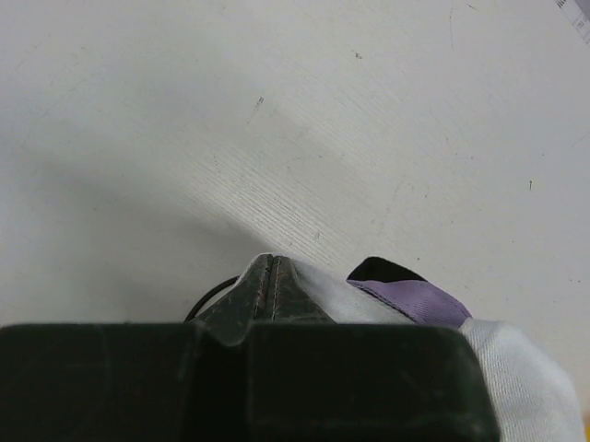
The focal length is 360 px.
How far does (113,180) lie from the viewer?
26.8cm

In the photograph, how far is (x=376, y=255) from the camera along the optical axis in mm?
345

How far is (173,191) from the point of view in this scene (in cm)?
28.2

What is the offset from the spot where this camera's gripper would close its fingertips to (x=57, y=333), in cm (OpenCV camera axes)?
(-1.6, -0.6, -11.6)

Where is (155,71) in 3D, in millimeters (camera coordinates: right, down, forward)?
(-100, -115, 269)

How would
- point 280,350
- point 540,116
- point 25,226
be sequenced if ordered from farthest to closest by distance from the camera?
point 540,116 → point 25,226 → point 280,350

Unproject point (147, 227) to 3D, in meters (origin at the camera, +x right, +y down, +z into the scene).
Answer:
(-0.108, 0.003, 0.279)

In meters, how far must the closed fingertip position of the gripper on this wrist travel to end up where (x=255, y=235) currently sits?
0.158

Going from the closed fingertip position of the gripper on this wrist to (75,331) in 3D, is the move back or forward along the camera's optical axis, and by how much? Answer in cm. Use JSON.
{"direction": "back", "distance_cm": 11.5}

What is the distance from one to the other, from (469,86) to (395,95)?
0.088 metres

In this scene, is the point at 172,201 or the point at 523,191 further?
the point at 523,191

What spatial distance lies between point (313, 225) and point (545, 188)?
0.935 feet

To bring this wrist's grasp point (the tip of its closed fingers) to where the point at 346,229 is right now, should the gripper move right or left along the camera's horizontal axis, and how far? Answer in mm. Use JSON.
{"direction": "right", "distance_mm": 59}

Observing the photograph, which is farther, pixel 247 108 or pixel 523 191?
pixel 523 191

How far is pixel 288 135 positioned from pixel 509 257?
0.938 ft

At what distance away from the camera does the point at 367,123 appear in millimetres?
328

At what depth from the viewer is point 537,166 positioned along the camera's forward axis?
399mm

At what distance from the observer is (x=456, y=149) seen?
362mm

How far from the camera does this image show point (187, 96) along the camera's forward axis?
0.278 m

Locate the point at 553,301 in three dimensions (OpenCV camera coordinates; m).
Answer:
(0.318, 0.093, 0.428)

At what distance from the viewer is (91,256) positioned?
0.268 meters

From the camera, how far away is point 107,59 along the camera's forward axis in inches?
10.19

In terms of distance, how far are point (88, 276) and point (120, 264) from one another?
0.023 m

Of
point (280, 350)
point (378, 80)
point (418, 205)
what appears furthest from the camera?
point (418, 205)

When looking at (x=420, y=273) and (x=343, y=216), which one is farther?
(x=420, y=273)

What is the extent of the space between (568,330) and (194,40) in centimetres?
52.5

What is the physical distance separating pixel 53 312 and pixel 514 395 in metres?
0.287
